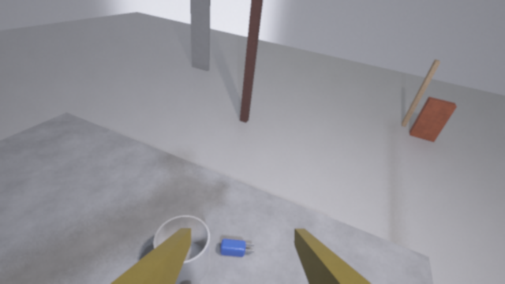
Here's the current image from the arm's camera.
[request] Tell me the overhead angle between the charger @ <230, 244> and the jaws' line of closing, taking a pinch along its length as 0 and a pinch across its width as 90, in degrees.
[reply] 3
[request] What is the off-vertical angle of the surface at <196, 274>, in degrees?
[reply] 0
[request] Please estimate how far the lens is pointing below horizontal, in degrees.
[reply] 35
